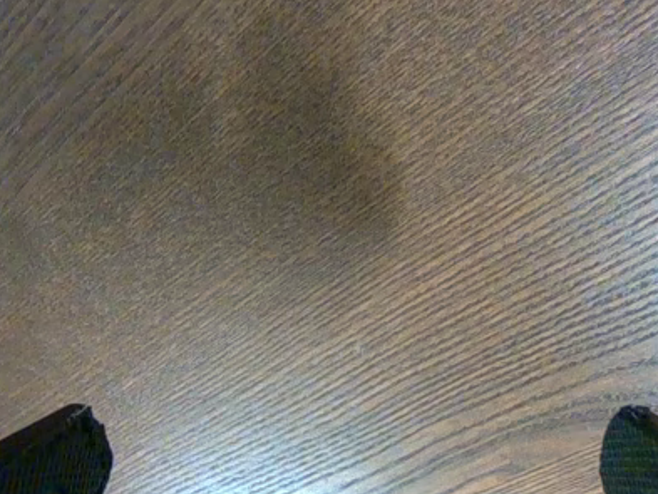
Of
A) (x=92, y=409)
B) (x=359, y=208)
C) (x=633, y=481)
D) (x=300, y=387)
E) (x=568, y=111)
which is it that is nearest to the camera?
(x=633, y=481)

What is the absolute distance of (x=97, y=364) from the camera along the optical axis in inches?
8.11

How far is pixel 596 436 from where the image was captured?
0.536 feet

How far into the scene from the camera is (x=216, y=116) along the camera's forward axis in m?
0.162

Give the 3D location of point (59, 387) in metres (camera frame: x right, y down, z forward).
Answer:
(-0.104, 0.054, 0.215)

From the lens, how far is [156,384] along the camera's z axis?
202 mm

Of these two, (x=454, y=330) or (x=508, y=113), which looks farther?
(x=454, y=330)

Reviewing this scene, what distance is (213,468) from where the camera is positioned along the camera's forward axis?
207 mm

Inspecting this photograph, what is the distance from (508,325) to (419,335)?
0.088ft

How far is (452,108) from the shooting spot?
0.473 feet

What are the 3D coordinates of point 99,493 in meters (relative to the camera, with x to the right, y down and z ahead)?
(-0.042, 0.045, 0.101)

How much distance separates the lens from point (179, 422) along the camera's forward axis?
0.671 ft

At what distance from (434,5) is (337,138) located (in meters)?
0.043

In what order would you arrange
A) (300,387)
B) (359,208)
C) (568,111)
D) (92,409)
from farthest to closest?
(92,409)
(300,387)
(359,208)
(568,111)

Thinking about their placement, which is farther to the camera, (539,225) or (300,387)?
(300,387)

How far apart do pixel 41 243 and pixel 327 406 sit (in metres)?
0.115

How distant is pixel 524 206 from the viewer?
0.148m

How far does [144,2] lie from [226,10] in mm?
26

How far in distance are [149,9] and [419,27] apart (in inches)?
3.08

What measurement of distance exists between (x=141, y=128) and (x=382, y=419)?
122 millimetres

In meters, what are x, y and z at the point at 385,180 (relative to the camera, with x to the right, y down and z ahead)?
(0.017, -0.019, 0.155)

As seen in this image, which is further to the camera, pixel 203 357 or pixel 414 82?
pixel 203 357

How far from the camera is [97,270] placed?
19.2 centimetres
